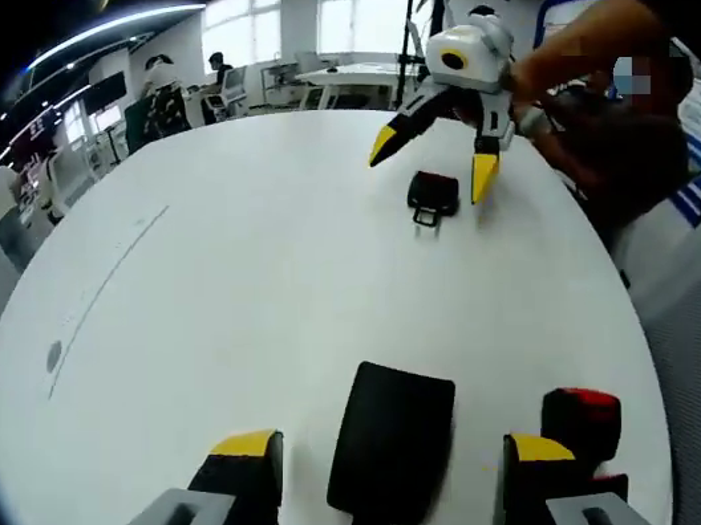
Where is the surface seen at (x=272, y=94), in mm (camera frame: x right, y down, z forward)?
(-1221, -2518, 3551)

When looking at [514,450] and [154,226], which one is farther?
[154,226]

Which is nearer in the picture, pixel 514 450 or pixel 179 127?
pixel 514 450

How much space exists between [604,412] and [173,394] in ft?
0.880

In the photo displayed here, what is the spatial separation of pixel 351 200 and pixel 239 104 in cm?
379.0

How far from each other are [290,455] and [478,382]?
119 millimetres

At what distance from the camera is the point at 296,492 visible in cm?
10.7

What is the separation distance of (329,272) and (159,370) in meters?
0.154

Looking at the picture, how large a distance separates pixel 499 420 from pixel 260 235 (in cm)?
24.8

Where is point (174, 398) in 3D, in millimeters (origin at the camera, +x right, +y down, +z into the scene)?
(-123, 84, 146)

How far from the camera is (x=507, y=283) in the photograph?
7.98 inches

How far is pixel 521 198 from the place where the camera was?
0.308m

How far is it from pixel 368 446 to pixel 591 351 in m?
0.184

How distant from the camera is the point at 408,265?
0.221 meters

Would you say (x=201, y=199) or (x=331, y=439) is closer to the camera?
(x=331, y=439)

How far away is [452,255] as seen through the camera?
0.750 ft

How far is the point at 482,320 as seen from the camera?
17.8 cm

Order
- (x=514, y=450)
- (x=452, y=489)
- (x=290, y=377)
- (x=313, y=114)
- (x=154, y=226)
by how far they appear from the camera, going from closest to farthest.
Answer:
(x=514, y=450) < (x=452, y=489) < (x=290, y=377) < (x=154, y=226) < (x=313, y=114)

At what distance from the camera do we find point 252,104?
3.413m

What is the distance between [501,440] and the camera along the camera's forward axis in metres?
0.117

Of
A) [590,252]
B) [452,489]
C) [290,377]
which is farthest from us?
[590,252]

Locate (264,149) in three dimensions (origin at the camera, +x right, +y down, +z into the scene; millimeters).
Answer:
(-151, -198, 445)

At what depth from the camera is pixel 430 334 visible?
0.174 metres
